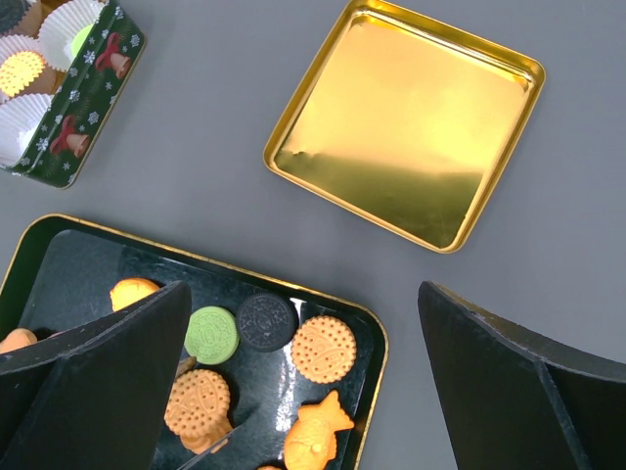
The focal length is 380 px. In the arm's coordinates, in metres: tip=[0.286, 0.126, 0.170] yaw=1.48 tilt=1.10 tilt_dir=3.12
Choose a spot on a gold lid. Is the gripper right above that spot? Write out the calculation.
Gold lid: pixel (406, 136)
Spot straight below the gripper: (331, 307)
Offset right in the picture: about 0.062 m
Offset up in the picture: about 0.136 m
Picture right, in the arm's axes = (cos(yaw), sin(yaw)) = (cos(1.48), sin(1.48)) = (0.091, 0.996)
Picture up, in the arm's axes = (-sin(yaw), cos(yaw)) = (-0.996, 0.091)
Move = offset right * picture right + offset up * picture up = 0.062 * (0.091, 0.996) + 0.136 * (-0.996, 0.091) = (-0.130, 0.074) m
New position = tip + move = (0.286, 0.126) + (-0.130, 0.074) = (0.156, 0.200) m
Distance to move = sqrt((-0.130)^2 + 0.074^2) = 0.150 m
Lined up (within 0.02 m)? 0.150 >= 0.02, so no
